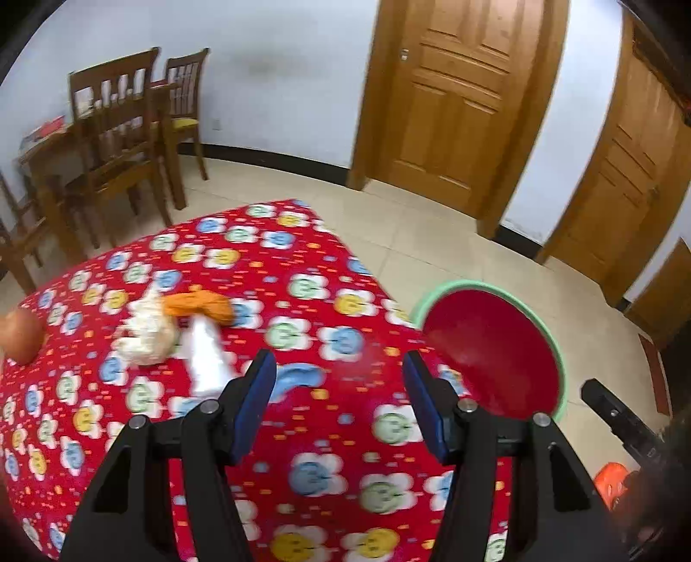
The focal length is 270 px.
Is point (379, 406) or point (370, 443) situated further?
point (379, 406)

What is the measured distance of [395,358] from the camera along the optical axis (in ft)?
0.736

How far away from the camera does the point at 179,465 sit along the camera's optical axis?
0.441 ft

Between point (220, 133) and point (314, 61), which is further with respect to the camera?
point (220, 133)

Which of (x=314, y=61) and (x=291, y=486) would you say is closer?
(x=291, y=486)

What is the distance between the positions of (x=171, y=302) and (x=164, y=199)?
1276 mm

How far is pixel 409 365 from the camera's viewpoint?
4.14 inches

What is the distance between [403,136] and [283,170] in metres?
0.842

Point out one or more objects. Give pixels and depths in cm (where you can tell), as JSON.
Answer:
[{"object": "round orange fruit", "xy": [19, 330]}, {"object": "orange peel", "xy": [200, 304], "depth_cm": 19.4}, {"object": "crumpled beige wad", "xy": [144, 333], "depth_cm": 15.8}, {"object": "red flowered tablecloth", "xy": [302, 302], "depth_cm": 25.6}, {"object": "white wrapper", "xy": [205, 359], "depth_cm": 17.4}]

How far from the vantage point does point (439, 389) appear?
0.084 metres

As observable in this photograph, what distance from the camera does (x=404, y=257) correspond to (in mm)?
1224

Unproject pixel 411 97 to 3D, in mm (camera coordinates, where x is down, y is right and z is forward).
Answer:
(-1140, 420, 1274)

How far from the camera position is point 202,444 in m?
0.055

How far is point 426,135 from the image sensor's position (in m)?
1.411

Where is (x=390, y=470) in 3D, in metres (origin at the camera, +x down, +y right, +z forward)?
(0.135, 0.035, 0.158)

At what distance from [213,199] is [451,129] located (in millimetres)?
1500

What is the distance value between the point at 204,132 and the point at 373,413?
2290 millimetres

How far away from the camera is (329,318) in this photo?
247 millimetres
